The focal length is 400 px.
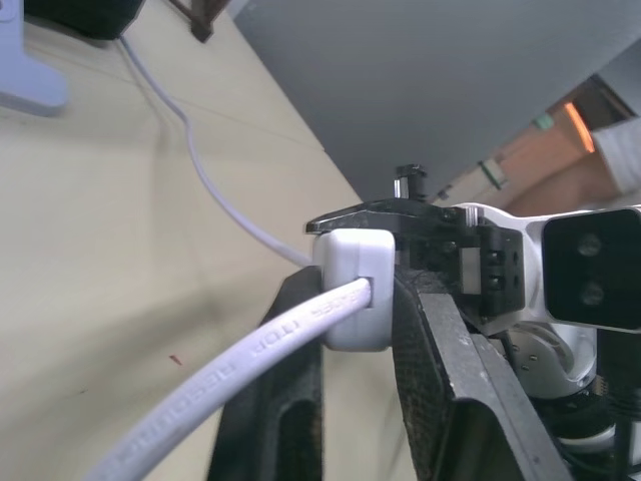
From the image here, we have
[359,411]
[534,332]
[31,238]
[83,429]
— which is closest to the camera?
[83,429]

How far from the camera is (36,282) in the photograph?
6.43 inches

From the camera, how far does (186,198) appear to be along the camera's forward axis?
280mm

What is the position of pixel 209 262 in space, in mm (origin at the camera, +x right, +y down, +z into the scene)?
(-72, 13, 258)

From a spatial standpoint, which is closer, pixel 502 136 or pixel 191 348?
pixel 191 348

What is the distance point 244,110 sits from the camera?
0.477 meters

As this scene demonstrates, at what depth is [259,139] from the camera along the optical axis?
1.508 ft

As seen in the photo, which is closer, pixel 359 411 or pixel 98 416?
pixel 98 416

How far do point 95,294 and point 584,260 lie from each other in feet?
0.673

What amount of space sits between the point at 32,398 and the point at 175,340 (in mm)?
69

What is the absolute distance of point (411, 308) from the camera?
0.075m

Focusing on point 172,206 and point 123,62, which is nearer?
point 172,206

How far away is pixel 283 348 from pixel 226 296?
197 mm

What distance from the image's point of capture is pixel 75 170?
0.712ft

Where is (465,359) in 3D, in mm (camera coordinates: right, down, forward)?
(24, 19, 64)

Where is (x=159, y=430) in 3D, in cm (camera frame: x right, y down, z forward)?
(-2.2, 2.6, 5.5)

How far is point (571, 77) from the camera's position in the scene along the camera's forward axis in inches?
26.93

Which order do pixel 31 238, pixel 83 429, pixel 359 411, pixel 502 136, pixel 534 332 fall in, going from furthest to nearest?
pixel 502 136 → pixel 359 411 → pixel 534 332 → pixel 31 238 → pixel 83 429

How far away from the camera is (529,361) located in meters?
0.238

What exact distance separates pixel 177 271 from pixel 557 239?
19.3cm

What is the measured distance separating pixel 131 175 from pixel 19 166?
0.215 ft

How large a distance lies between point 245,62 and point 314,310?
2.055 ft

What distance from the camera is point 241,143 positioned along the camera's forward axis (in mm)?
415
